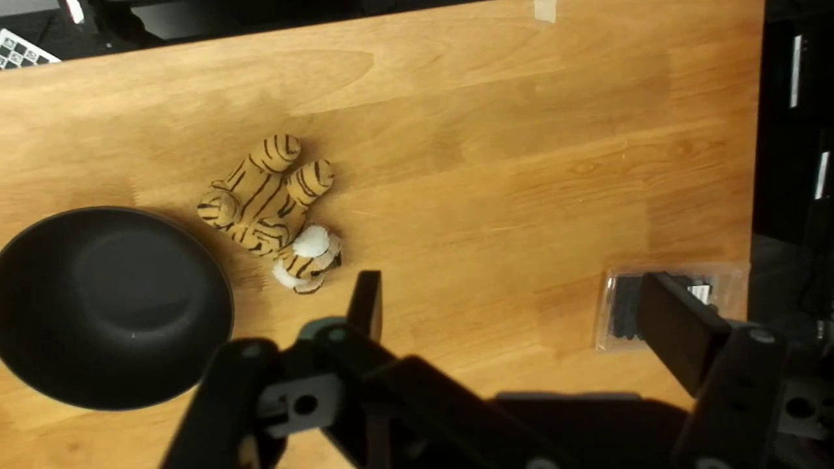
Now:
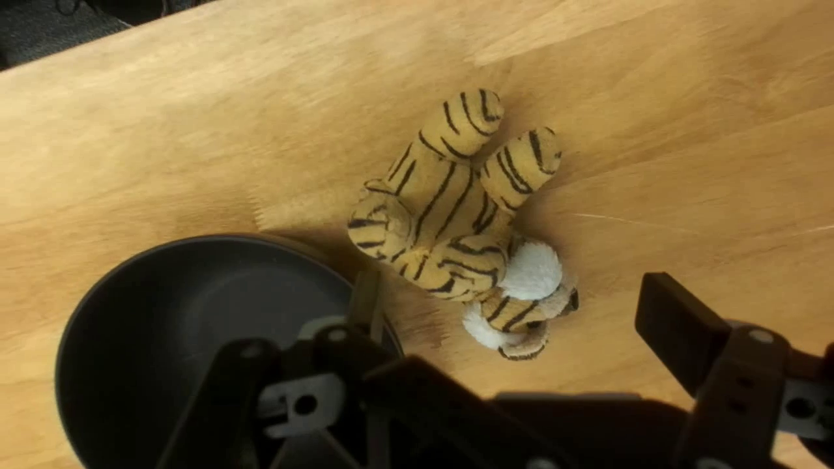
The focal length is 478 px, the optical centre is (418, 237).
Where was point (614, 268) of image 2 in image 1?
[375, 246]
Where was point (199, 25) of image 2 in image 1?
[102, 67]
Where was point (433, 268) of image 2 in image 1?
[250, 235]
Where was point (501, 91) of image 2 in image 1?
[305, 133]
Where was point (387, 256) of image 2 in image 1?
[222, 227]
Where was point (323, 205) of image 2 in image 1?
[184, 193]
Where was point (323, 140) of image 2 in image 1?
[187, 151]
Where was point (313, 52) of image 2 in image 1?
[183, 94]
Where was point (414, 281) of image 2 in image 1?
[240, 243]
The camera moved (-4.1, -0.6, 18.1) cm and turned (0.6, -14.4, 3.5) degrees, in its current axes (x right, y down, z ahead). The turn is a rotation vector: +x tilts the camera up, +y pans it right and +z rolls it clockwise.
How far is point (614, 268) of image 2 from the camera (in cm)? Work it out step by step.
Same point in image 1: (375, 246)
Lens distortion: small
With the camera's turn undone = (375, 246) rotated by (-0.6, 14.4, -3.5) degrees = (497, 250)
Shift in x = 497 - 614 = -117 px
Pixels from centre = 497 - 418 = 79 px
Depth = (focal length * move right - pixels from centre * move ahead) / shift = (478 * (-4.1) - 79 * 18.1) / (-117) = (-1959.8 - 1429.9) / (-117) = -3389.7 / (-117) = 29.0 cm
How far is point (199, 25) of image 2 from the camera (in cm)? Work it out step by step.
Same point in image 1: (102, 67)
Lens distortion: small
With the camera's turn undone = (102, 67) rotated by (-0.6, 14.4, -3.5) degrees = (245, 106)
Shift in y = 106 - 25 = 81 px
Pixels from centre = 106 - 237 = -131 px
Depth = (focal length * move down - pixels from centre * move ahead) / shift = (478 * (-0.6) - (-131) * 18.1) / 81 = (-286.8 - (-2371.1)) / 81 = 2084.3 / 81 = 25.7 cm
